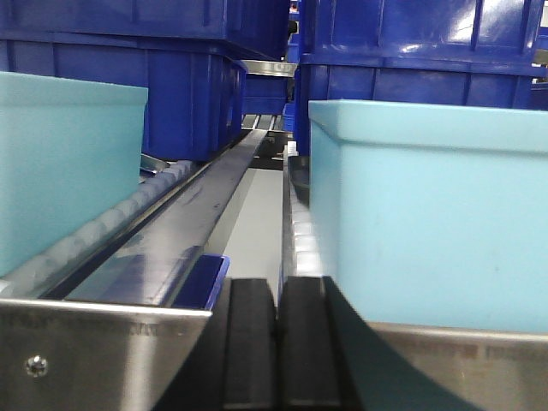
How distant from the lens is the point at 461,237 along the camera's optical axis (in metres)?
0.217

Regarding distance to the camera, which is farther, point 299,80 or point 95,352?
point 299,80

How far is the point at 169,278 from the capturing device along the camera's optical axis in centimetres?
24.9

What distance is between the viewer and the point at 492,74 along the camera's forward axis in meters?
0.618

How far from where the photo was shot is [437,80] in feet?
2.041

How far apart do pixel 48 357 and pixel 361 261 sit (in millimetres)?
158

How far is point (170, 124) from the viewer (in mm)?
638

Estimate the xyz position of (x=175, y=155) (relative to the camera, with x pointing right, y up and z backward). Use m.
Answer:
(-0.150, 0.056, -0.652)

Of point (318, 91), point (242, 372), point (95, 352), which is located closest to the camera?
point (242, 372)

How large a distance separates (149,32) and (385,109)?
48.4cm

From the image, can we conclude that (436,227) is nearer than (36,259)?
Yes

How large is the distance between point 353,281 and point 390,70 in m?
0.471

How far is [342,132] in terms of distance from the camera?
21.1cm

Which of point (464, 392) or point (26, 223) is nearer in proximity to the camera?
point (464, 392)

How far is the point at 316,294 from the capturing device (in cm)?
10.5

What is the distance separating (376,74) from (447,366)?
49.2 centimetres

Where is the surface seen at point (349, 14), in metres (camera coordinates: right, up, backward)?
(0.109, 0.254, -0.612)

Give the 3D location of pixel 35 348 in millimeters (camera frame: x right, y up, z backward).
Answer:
(-109, -72, -196)

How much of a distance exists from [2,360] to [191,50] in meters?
0.498

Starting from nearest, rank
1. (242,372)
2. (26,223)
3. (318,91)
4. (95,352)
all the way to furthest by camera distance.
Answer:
(242,372) → (95,352) → (26,223) → (318,91)

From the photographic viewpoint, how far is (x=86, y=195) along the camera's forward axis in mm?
349

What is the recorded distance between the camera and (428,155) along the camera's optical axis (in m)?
0.209
